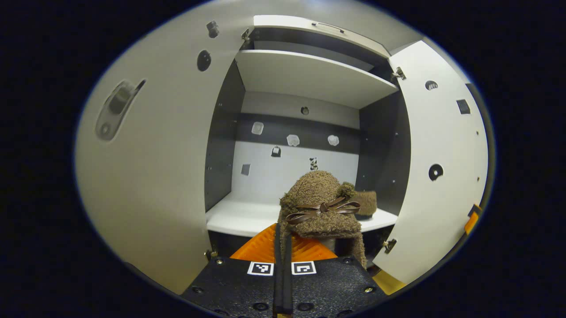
**Distance between point (x=228, y=139) and point (x=224, y=228) please
(A) 103.1 cm
(B) 14.9 cm
(C) 54.1 cm
(D) 28.4 cm**
D

**Distance between point (x=314, y=255) and point (x=322, y=145) please
(A) 48.0 cm
(B) 324.3 cm
(C) 171.5 cm
(D) 90.7 cm**
A

**Distance between point (x=250, y=67) and point (x=250, y=65) please
(A) 1.1 cm
(B) 5.1 cm
(C) 2.3 cm
(D) 11.1 cm**
A

**Let me know the depth of point (x=250, y=67).
(A) 62.3 cm
(B) 31.9 cm**
B

